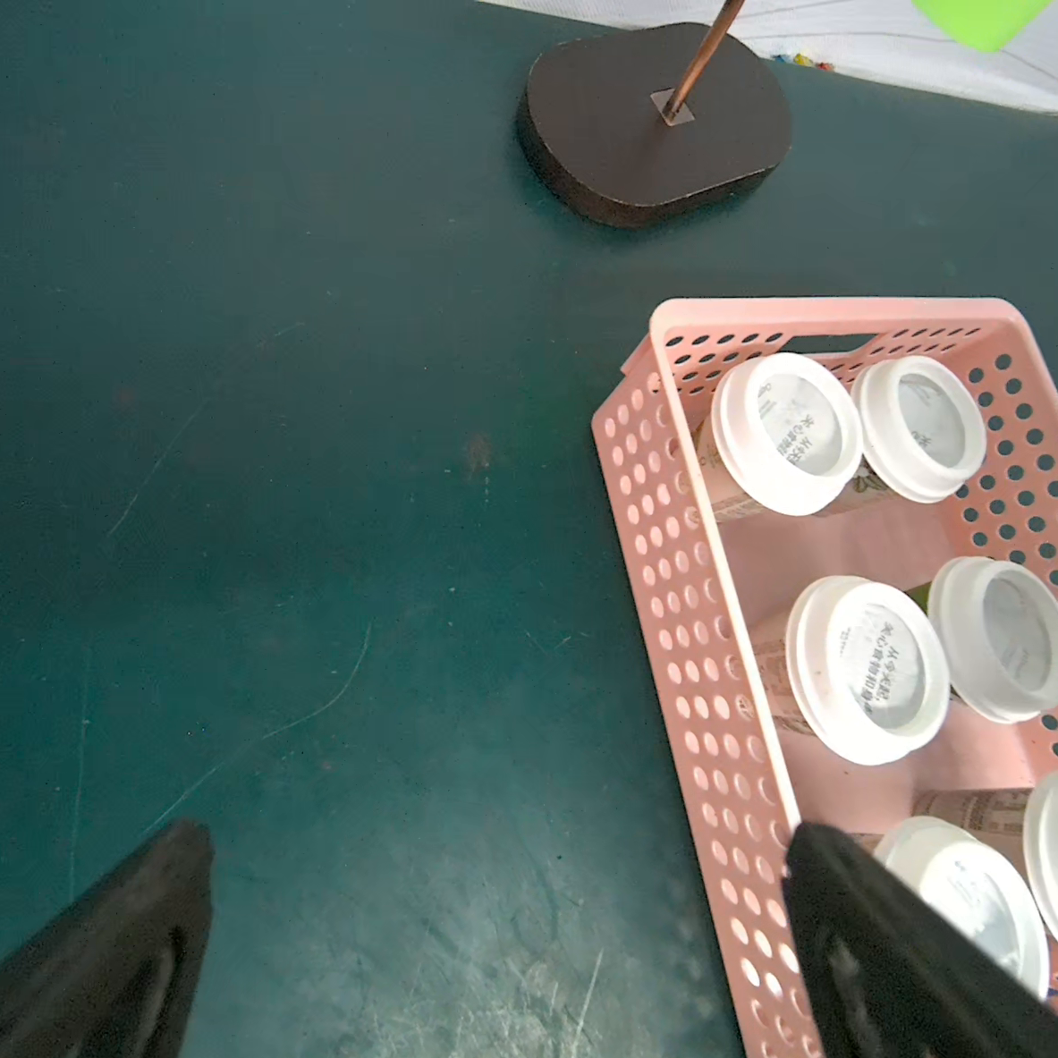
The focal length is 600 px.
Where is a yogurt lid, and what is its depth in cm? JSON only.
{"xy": [925, 437], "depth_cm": 29.9}
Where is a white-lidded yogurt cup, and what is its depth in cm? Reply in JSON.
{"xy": [782, 430], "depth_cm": 27.6}
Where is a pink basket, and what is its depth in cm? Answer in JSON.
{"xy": [710, 579], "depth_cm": 24.5}
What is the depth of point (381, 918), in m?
0.238
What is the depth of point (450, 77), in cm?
36.7
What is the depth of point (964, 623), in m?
0.271
